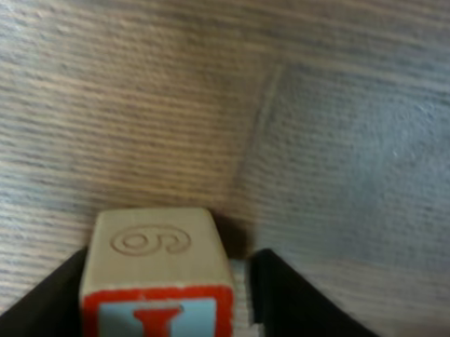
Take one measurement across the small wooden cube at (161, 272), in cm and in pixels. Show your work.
Real size ≈ 3.0 cm
Edge pixels: (84, 272), (230, 272)
Size in the image = 230 - 84 = 146 px
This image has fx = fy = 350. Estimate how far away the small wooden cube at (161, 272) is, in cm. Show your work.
Distance = focal length * real size / size in the image = 350 * 3.0 / 146 = 7.2 cm
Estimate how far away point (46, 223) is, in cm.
9.4
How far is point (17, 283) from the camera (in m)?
0.100
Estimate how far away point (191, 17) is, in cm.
8.2
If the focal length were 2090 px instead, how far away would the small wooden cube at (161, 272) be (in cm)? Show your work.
Distance = focal length * real size / size in the image = 2090 * 3.0 / 146 = 42.9 cm
